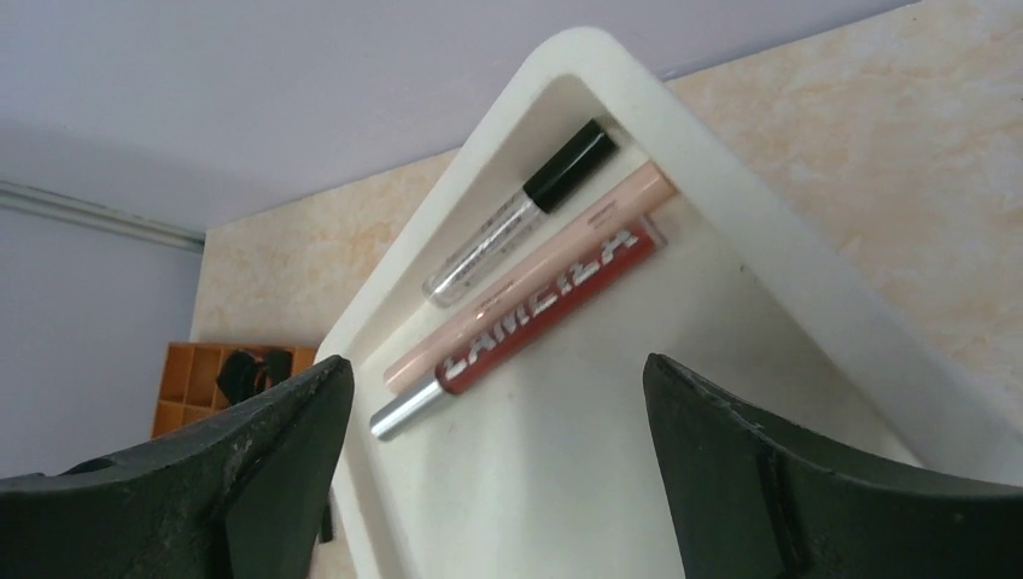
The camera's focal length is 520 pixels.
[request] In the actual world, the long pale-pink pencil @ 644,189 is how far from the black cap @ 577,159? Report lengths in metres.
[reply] 0.028
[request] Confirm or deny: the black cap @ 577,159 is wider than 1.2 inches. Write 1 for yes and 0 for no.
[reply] 0
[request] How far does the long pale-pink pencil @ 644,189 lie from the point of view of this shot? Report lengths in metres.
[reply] 0.161
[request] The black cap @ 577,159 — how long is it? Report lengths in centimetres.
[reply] 3.3
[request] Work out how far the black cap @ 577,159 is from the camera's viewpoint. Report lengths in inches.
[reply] 7.0
